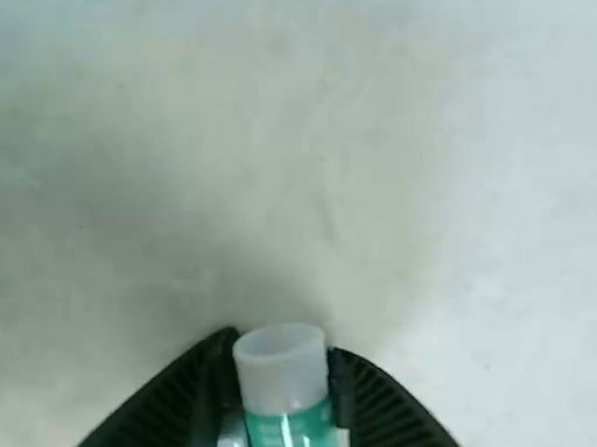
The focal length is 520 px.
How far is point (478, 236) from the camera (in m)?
0.142
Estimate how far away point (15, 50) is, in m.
0.111
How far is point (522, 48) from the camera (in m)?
0.131
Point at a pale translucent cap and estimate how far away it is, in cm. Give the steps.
Location: (281, 359)
Edges: (237, 375), (325, 362)
Size in pixels = √((325 − 237)² + (375 − 362)²) = 89 px
Physical size ≈ 2.0 cm
Distance = focal length × physical size ÷ size in pixels = 520 × 2.0 ÷ 89 = 11.7 cm
